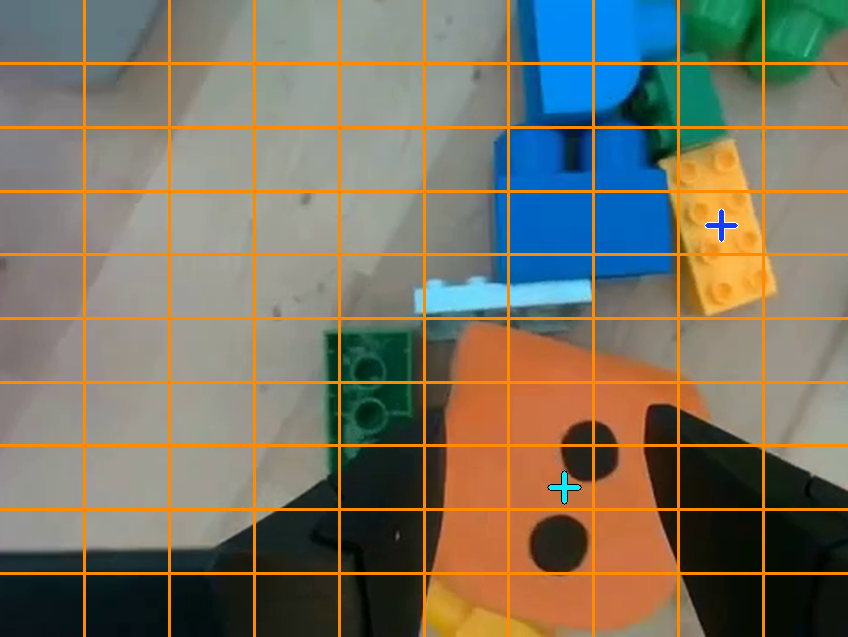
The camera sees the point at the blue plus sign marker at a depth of 21.8 cm.
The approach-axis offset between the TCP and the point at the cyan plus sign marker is 3.3 cm.
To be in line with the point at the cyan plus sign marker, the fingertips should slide 1.0 cm to the right.
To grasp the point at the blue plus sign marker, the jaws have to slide right.
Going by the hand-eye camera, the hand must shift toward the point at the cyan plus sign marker down.
